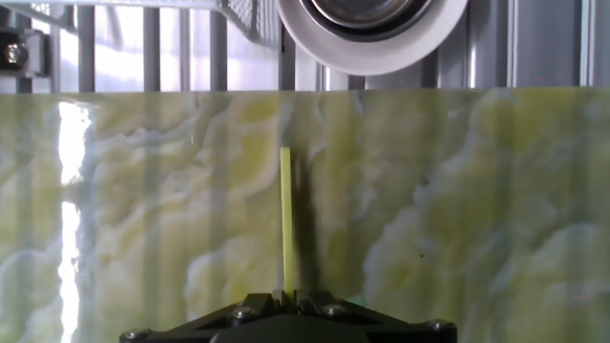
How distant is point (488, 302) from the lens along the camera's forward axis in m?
0.262

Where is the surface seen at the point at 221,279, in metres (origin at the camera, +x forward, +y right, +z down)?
(0.273, -0.048, 0.063)

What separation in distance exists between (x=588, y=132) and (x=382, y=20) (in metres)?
0.124

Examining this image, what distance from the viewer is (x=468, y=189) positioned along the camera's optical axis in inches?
10.22

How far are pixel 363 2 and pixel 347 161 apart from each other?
86 millimetres

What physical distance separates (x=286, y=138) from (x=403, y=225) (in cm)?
8.1

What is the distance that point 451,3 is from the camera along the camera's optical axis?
0.786ft

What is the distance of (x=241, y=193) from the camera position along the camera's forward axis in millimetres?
270

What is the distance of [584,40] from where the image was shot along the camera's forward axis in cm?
25.4

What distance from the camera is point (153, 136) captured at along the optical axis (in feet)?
0.892

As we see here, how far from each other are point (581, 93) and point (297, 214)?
0.165 m

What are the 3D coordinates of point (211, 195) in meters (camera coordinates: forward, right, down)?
(0.271, -0.054, 0.014)

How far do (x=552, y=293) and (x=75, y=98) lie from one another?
289 millimetres

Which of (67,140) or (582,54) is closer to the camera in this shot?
(582,54)

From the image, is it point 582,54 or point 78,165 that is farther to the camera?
point 78,165

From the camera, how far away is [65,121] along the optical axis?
0.276m

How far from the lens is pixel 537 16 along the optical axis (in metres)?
0.256

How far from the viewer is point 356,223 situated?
0.869ft

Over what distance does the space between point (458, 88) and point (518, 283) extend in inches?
4.37

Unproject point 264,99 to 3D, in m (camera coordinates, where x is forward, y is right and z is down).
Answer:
(0.266, -0.023, -0.041)
